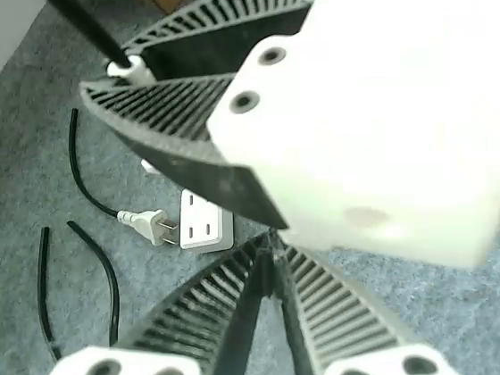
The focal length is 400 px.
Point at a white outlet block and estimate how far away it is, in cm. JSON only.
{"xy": [207, 224], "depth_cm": 25.1}
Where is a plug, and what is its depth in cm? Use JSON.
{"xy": [152, 224], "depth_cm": 26.6}
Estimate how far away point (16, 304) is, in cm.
31.1
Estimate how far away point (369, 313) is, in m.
0.090
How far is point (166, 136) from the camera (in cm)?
7.7
